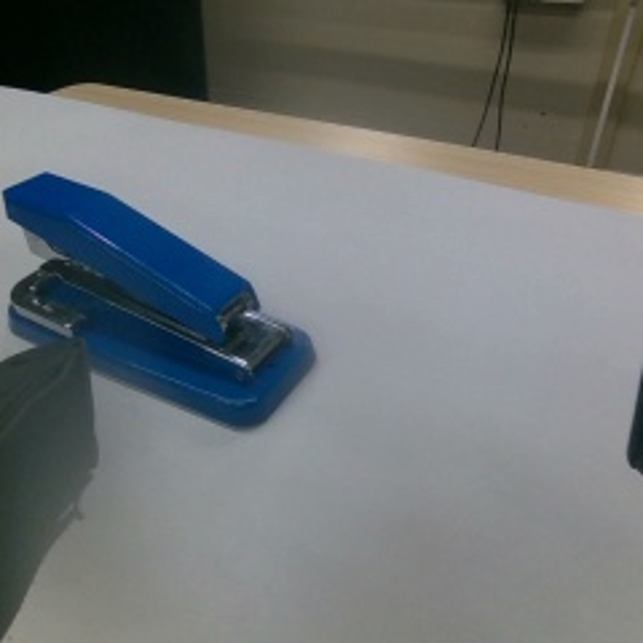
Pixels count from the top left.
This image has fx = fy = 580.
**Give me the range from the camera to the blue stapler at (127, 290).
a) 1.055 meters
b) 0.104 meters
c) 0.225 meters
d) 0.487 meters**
c

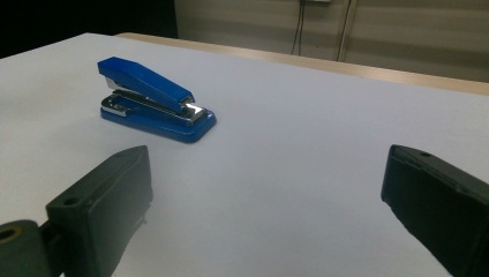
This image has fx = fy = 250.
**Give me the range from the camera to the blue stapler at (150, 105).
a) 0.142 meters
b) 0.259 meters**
b

